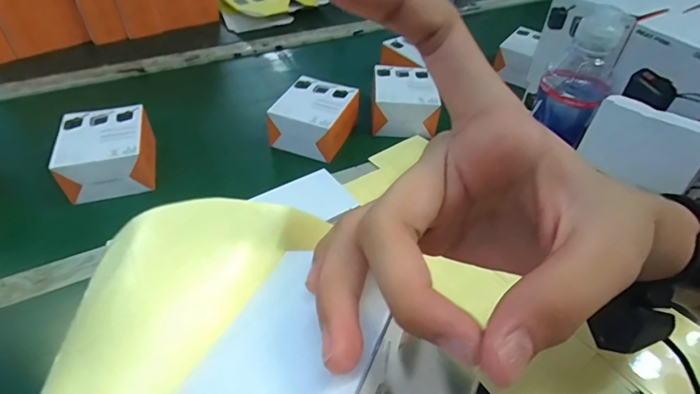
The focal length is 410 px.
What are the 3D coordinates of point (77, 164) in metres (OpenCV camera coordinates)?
(-0.324, -0.038, 0.481)

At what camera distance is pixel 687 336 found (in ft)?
1.251

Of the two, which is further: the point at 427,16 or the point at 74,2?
the point at 74,2

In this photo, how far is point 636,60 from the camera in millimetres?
413

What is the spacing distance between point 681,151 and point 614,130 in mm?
61

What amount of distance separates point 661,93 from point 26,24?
3.281 feet

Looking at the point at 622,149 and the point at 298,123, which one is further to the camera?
the point at 298,123

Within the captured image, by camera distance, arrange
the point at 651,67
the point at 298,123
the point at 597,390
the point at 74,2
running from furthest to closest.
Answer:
the point at 74,2 > the point at 298,123 > the point at 651,67 > the point at 597,390

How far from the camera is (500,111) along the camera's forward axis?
129 millimetres

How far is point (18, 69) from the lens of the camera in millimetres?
767

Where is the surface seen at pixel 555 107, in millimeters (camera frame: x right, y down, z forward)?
(227, -99, 447)

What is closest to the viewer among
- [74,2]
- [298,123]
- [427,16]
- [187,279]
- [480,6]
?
[427,16]

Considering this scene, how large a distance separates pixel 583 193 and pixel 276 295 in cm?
11.6

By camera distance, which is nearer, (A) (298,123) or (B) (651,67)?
(B) (651,67)

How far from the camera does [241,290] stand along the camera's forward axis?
0.159 metres

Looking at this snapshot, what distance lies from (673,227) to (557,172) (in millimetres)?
162

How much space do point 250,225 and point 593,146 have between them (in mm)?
455

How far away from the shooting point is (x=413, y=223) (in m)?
0.131

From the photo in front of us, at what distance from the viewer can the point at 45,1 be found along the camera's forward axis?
74.6 centimetres

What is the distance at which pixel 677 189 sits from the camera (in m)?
0.445

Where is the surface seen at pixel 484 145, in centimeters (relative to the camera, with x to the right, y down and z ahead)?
(4.3, -1.7, 13.0)

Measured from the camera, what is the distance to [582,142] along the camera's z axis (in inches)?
19.40
